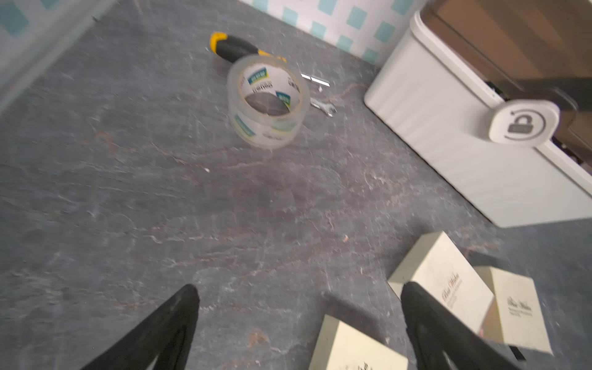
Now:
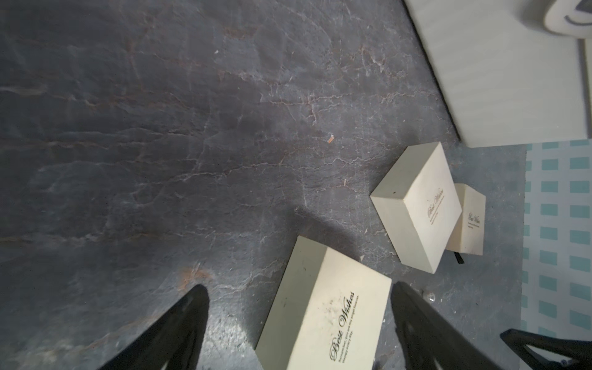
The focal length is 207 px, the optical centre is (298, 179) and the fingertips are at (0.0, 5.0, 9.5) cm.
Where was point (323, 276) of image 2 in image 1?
[337, 345]
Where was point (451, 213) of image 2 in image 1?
[476, 297]
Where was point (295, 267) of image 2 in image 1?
[322, 339]
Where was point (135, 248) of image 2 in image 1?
[228, 315]
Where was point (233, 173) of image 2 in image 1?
[280, 268]
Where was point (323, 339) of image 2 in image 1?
out of view
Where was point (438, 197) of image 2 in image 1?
[454, 281]
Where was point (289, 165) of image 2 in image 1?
[315, 260]
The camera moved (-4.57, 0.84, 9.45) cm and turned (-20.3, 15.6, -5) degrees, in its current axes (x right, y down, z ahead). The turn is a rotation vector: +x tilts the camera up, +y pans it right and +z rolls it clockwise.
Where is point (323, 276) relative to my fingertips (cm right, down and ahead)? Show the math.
In image 1: (337, 345)
Lens distortion: small
With the camera's turn undone = (337, 345) rotated by (20.3, -15.6, 5) degrees = (269, 247)
Disparity in x = 269 - 323 = -54 px
Pixels from centre = 269 - 298 = -29 px
Depth = (focal length * move right - pixels from centre * move ahead) / disparity = (207 * (-4.57) - (-29) * 9.45) / (-54) = (-945.99 - (-274.05)) / (-54) = -671.94 / (-54) = 12.4 cm
Right of the camera: about 1.5 cm
Down from the camera: about 5.5 cm
From the fingertips = (right, down, depth) - fingertips = (1.5, 5.5, 12.4) - (0.0, 5.0, 9.5) = (1.5, 0.5, 2.9) cm
Between the fingers? no
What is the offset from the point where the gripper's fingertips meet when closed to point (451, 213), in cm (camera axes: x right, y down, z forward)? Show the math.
In image 1: (476, 297)
Lens distortion: small
With the camera's turn undone = (476, 297) rotated by (20.3, -15.6, 5) degrees = (376, 212)
Disparity in x = 376 - 451 = -75 px
Pixels from centre = 376 - 298 = 78 px
Depth = (focal length * move right - pixels from centre * move ahead) / disparity = (207 * (-4.57) - 78 * 9.45) / (-75) = (-945.99 - 737.1) / (-75) = -1683.09 / (-75) = 22.4 cm
Right of the camera: about 16.5 cm
Down from the camera: about 3.4 cm
From the fingertips = (right, down, depth) - fingertips = (16.5, 3.4, 22.4) - (0.0, 5.0, 9.5) = (16.5, -1.6, 12.9) cm
Between the fingers? no
